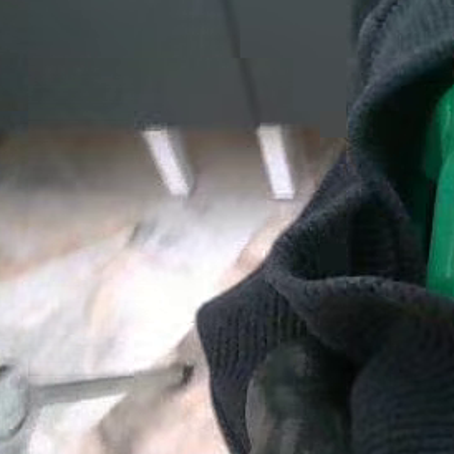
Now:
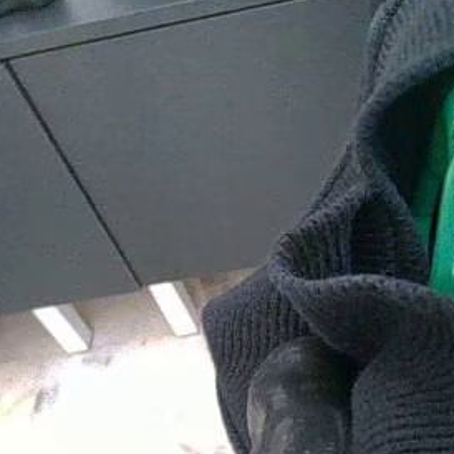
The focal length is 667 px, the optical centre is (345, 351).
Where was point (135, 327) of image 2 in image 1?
[238, 179]
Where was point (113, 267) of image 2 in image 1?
[235, 104]
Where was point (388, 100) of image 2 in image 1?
on the gripper
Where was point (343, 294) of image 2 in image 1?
on the gripper
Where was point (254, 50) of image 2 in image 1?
out of view
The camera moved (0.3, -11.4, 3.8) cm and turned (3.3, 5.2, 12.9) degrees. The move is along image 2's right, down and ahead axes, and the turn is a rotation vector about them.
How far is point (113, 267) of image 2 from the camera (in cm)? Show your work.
In image 1: (235, 104)
Lens distortion: small
With the camera's turn undone = (235, 104) rotated by (-3.3, -5.2, -12.9) degrees = (126, 179)
Shift in y = 179 − 267 = -88 px
Pixels from centre = 179 − 351 = -172 px
Depth = (focal length × move down − pixels from centre × move ahead) ÷ shift = (667 × (-11.4) − (-172) × 3.8) ÷ (-88) = (-7603.8 − (-653.6)) ÷ (-88) = -6950.2 ÷ (-88) = 79.0 cm
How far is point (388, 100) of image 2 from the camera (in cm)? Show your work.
In image 1: it moves with the camera, so can't triangulate
Estimated depth ≈ 7.8 cm
